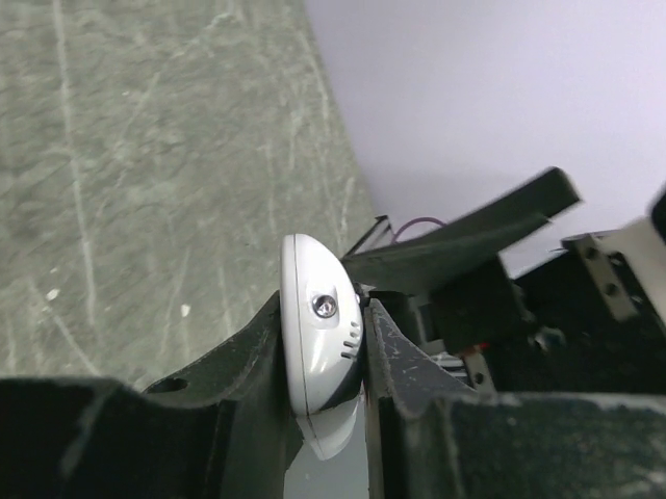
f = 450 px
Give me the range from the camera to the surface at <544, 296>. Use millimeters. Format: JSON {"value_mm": 215}
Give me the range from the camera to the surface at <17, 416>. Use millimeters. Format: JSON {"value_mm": 34}
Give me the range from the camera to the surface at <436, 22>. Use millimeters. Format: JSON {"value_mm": 626}
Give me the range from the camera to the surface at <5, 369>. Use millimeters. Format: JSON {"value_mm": 262}
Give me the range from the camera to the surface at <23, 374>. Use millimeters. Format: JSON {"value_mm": 269}
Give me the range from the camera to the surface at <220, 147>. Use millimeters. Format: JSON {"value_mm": 453}
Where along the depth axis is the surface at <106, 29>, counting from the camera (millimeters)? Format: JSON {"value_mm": 361}
